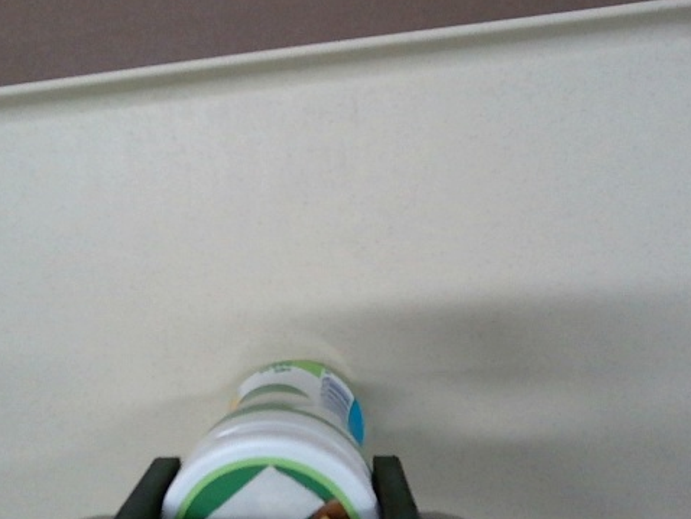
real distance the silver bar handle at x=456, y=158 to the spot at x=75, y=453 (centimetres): not in the image
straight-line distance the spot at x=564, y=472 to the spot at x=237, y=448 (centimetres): 14.3
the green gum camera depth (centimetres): 12.5
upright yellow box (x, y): not in the image
